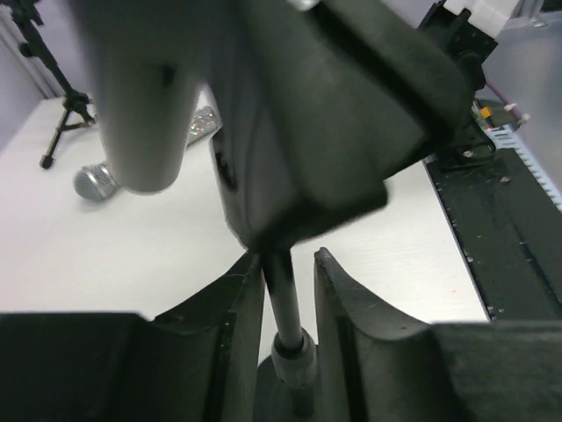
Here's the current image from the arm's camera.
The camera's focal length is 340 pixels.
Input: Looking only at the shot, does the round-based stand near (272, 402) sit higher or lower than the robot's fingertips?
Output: lower
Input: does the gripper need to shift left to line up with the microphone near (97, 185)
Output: yes
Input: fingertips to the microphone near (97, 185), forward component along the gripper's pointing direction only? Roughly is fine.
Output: 242 mm
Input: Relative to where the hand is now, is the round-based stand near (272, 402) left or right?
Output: left
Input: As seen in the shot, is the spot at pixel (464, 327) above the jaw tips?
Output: no
